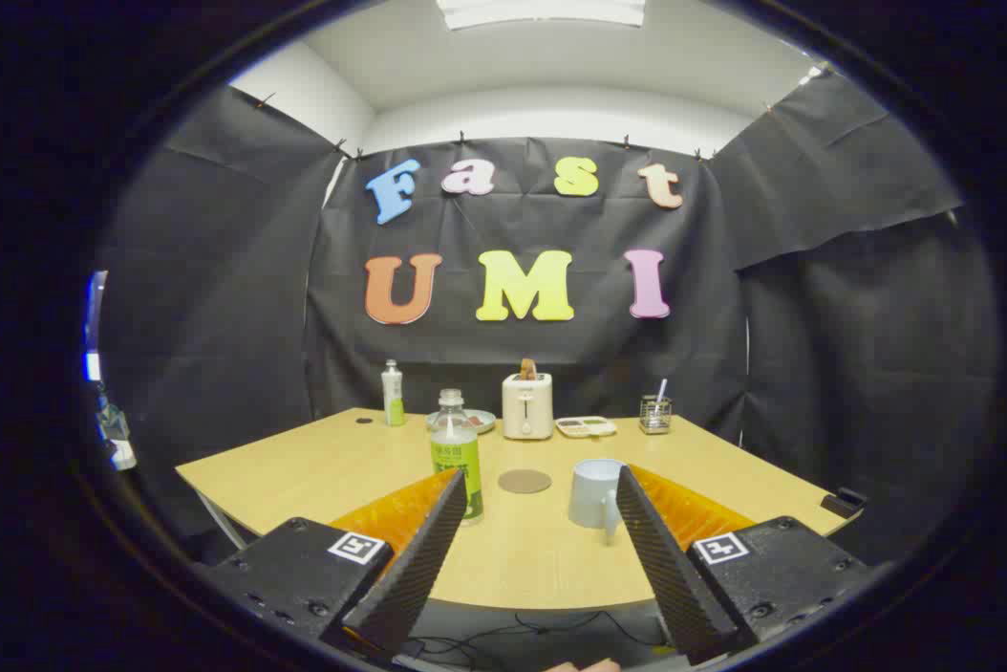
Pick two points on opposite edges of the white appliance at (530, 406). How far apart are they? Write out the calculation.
Actual span ≈ 12.6 cm
Endpoints: (502, 406), (552, 406)
Span in the image = 552 - 502 = 50 px
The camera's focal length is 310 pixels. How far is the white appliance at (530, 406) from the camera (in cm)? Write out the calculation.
Depth = focal length * actual span / span in the image = 310 * 12.6 / 50 = 78.1 cm
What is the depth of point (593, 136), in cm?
110.9
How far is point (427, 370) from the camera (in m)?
1.05
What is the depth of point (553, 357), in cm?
107.0
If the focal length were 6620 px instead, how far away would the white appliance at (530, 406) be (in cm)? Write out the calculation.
Depth = focal length * actual span / span in the image = 6620 * 12.6 / 50 = 1668.2 cm
